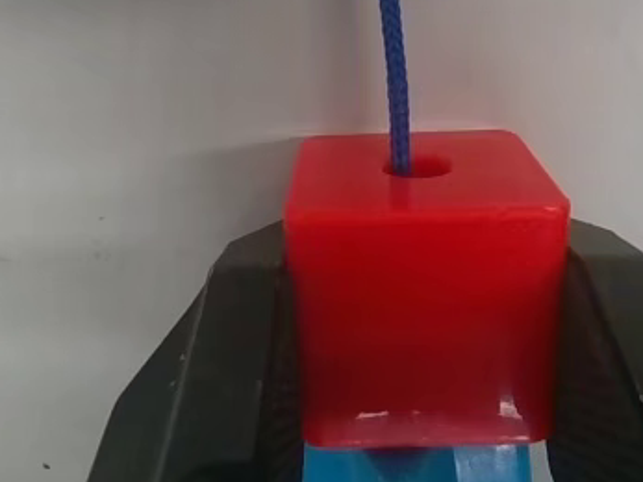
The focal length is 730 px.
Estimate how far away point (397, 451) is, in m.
0.090
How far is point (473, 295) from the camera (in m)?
0.076
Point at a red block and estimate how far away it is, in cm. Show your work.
Position in the image: (428, 275)
Opposite edges: (295, 289), (558, 289)
Size in pixels = 558 - 295 = 263 px
Real size ~ 2.8 cm
Depth = focal length * real size / size in pixels = 730 * 2.8 / 263 = 7.8 cm
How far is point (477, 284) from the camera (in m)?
0.076
